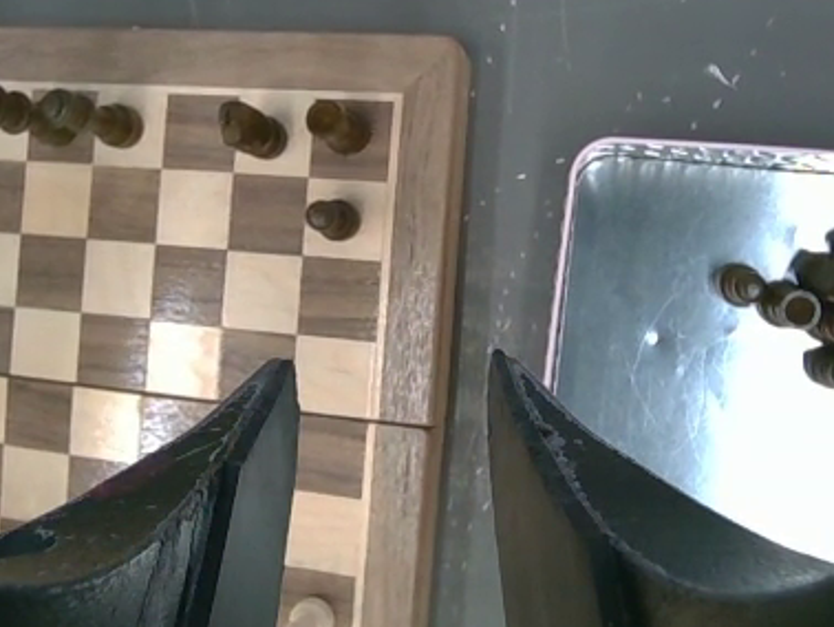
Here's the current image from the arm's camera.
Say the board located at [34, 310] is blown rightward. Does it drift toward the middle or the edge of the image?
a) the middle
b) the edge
a
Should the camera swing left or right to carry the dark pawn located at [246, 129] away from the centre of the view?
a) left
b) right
b
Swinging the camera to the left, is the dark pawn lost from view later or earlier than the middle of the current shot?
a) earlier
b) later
b
